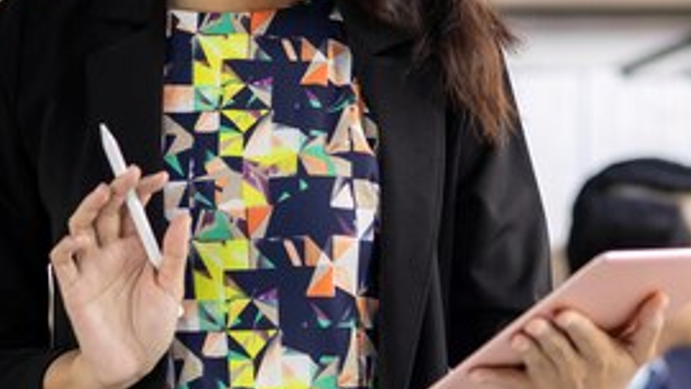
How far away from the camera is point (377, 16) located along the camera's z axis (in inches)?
66.1

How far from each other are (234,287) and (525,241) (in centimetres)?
22

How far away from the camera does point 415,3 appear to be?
1.69 meters

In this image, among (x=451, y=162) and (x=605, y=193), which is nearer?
(x=451, y=162)

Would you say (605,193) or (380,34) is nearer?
(380,34)

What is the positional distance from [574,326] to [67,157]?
0.34 meters

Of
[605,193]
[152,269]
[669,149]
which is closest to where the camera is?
[152,269]

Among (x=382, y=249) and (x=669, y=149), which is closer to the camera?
(x=382, y=249)

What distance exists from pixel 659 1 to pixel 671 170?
1105 mm

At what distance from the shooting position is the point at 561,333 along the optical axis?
5.30 ft

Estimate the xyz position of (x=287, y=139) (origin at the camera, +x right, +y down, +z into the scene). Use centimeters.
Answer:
(-4, -4, 166)

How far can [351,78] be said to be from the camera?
168cm

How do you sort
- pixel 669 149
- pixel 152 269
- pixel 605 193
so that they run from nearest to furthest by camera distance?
pixel 152 269
pixel 605 193
pixel 669 149

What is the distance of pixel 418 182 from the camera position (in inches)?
65.0

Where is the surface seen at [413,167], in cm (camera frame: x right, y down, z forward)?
(4, -2, 165)

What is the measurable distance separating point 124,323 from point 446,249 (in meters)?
0.25

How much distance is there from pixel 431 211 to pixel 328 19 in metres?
0.15

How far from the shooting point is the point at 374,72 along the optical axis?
167 cm

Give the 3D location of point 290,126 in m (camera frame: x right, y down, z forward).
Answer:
(-0.04, -0.04, 1.66)

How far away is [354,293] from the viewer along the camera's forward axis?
1.64 metres

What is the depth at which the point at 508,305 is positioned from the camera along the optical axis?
1.72 m

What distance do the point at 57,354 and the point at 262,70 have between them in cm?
23

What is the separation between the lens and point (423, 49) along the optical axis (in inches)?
66.0
